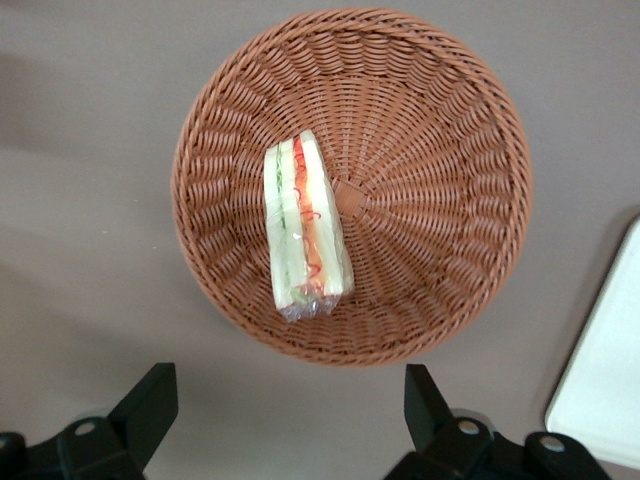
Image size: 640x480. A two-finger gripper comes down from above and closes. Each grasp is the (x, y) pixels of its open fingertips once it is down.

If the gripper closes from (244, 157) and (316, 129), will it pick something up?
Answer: No

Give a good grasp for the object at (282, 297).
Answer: [[254, 229], [348, 208]]

